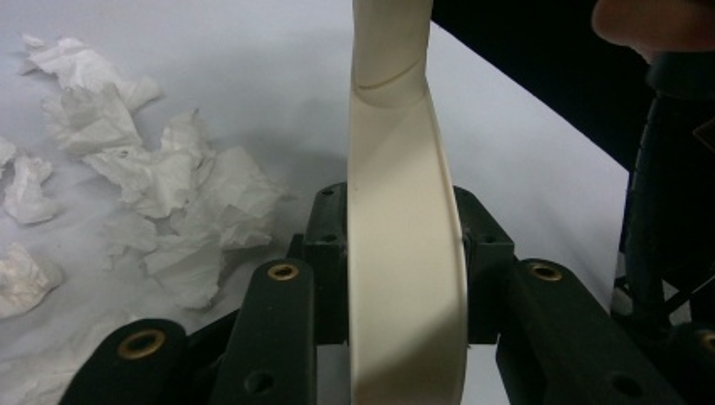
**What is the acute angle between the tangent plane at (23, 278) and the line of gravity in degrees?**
approximately 86 degrees

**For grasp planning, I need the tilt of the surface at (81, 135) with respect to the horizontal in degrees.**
approximately 49 degrees

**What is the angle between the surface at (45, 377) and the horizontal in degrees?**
approximately 1 degree

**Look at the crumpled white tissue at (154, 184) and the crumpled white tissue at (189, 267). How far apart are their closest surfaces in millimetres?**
approximately 10 millimeters

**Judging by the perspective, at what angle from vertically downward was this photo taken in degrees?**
approximately 43 degrees

